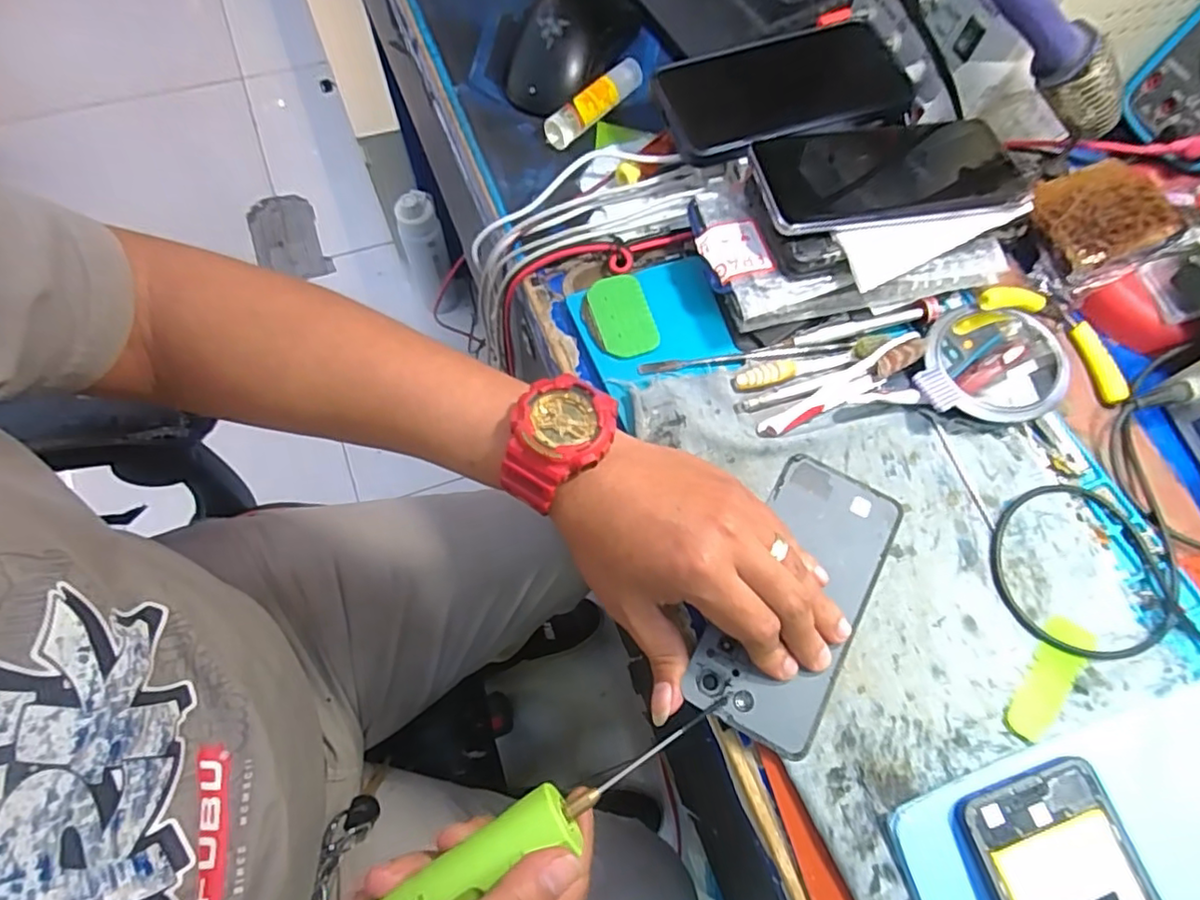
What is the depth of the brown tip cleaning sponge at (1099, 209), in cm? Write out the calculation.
Edge pixels: (1041, 237), (1165, 191)
Physical size ~ 8.2 cm
Size in pixels = sqrt((1165 - 1041)**2 + (237 - 191)**2) = 132 px
Focal length ~ 600 px
Distance = focal length * physical size / size in pixels = 600 * 8.2 / 132 = 37.3 cm
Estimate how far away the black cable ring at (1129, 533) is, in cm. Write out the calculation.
Edge pixels: (990, 572), (1167, 572)
Physical size ~ 9.7 cm
Size in pixels = 1167 - 990 = 177 px
Distance = focal length * physical size / size in pixels = 600 * 9.7 / 177 = 32.9 cm
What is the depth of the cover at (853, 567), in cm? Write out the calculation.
Edge pixels: (859, 481), (737, 730)
Physical size ~ 15.0 cm
Size in pixels = sqrt((859 - 737)**2 + (730 - 481)**2) = 277 px
Distance = focal length * physical size / size in pixels = 600 * 15.0 / 277 = 32.5 cm
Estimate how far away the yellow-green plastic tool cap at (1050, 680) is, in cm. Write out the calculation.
Edge pixels: (1076, 623), (1018, 739)
Physical size ~ 6.7 cm
Size in pixels = sqrt((1076 - 1018)**2 + (739 - 623)**2) = 130 px
Distance = focal length * physical size / size in pixels = 600 * 6.7 / 130 = 30.9 cm
